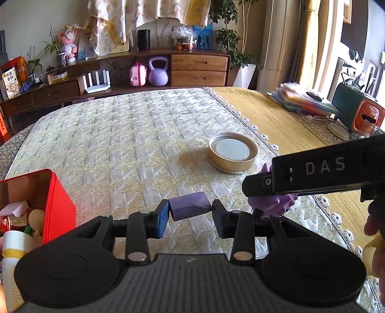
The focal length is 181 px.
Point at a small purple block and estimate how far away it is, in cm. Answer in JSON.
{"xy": [189, 209], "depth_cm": 13.8}
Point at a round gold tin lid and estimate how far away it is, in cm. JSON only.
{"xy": [232, 156], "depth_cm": 25.3}
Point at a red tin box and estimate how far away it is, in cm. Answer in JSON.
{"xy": [56, 199], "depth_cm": 14.0}
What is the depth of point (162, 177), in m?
0.24
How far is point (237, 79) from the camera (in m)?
1.53
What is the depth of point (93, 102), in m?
0.41
